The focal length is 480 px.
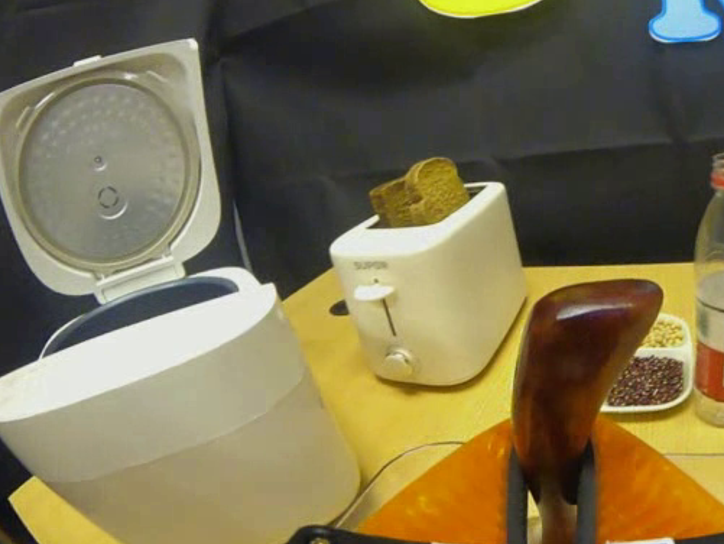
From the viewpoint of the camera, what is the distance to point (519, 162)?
68.5 centimetres

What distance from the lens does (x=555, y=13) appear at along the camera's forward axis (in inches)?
22.07

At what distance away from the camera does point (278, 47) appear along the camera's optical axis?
873mm

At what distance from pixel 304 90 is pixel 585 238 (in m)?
0.626

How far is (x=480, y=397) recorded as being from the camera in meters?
0.405

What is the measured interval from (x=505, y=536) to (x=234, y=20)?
114.8cm

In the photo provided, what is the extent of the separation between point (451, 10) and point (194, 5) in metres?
0.750

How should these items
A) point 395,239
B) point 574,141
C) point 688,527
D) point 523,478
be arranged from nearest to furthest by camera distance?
point 688,527 < point 523,478 < point 395,239 < point 574,141

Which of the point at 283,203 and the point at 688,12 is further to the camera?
the point at 283,203

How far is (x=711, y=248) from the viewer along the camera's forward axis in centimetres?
21.7

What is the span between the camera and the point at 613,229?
2.085 feet

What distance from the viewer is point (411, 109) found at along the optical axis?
2.492 ft

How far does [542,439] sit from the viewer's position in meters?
0.098

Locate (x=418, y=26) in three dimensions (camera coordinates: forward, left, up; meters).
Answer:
(0.696, -0.063, 0.466)

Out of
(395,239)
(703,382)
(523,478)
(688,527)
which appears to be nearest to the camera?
(688,527)

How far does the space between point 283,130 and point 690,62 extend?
2.529 feet

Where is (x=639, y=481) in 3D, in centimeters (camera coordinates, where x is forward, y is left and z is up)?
(8.7, -5.9, -6.0)

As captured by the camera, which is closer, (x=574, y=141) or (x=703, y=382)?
(x=703, y=382)

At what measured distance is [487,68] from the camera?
657mm

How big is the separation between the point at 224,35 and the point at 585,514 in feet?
3.830

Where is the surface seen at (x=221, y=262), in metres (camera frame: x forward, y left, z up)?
(1.126, 0.355, 0.017)

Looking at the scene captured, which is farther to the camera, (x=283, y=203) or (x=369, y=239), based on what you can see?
(x=283, y=203)

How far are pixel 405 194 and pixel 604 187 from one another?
37.1 centimetres
